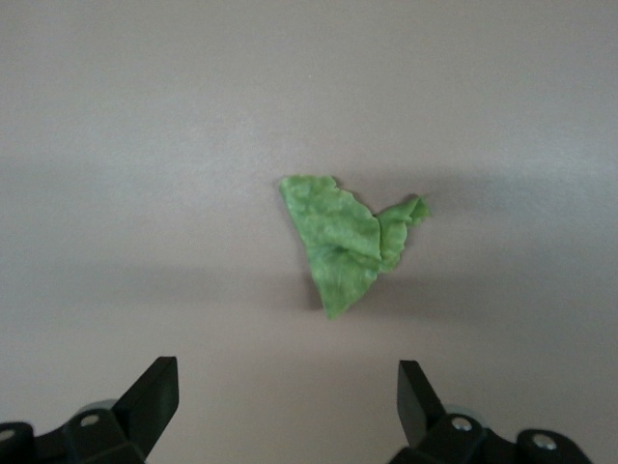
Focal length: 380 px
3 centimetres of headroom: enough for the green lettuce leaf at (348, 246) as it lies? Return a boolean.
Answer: true
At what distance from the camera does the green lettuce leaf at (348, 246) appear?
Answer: 29.3 centimetres
